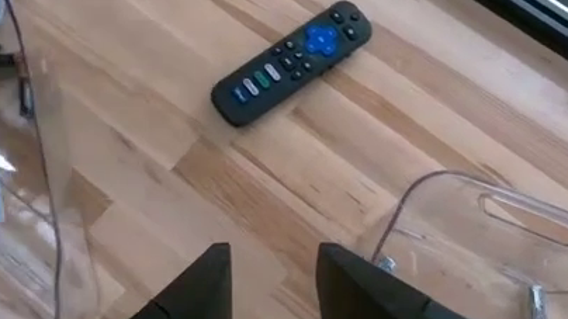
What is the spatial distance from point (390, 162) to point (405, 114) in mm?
43

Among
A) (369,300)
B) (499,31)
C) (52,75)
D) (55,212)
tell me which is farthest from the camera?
(499,31)

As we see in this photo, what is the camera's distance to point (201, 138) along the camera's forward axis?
35.6 cm

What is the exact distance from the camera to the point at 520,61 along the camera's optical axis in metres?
0.407

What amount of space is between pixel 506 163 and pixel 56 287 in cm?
35.8

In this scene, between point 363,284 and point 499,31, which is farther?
point 499,31

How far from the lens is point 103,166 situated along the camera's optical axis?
34.1 cm

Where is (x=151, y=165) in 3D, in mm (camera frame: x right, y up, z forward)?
(-103, -4, 346)

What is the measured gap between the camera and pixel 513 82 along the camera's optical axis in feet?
1.314

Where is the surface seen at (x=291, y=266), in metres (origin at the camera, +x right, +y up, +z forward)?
(0.005, -0.079, 0.339)

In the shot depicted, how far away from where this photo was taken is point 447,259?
1.162 feet

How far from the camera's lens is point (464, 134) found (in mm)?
383

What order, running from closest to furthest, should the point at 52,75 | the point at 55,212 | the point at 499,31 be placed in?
the point at 55,212
the point at 52,75
the point at 499,31

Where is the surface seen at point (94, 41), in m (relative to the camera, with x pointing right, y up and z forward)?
(-0.156, 0.097, 0.367)

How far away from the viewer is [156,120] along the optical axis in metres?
0.356

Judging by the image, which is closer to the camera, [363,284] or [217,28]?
[363,284]

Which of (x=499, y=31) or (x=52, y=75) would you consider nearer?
(x=52, y=75)

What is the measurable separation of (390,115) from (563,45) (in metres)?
0.160

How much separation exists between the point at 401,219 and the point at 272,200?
0.327 feet

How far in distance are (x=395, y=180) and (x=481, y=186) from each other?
6.8 centimetres

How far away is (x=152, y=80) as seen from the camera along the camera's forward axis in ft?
1.195

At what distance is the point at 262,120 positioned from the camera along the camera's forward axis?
36.6 cm

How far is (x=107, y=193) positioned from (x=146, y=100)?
8.0 cm
